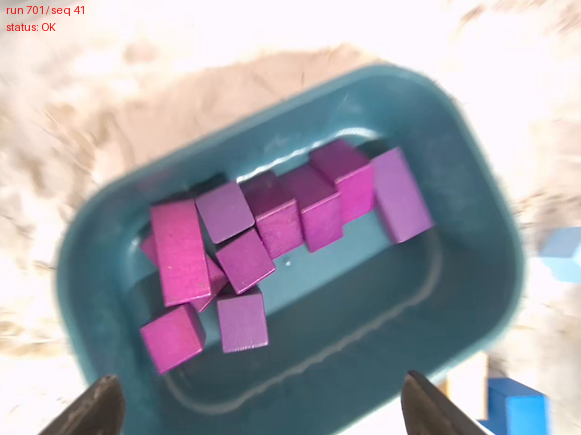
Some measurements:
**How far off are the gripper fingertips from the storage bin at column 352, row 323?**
147 mm

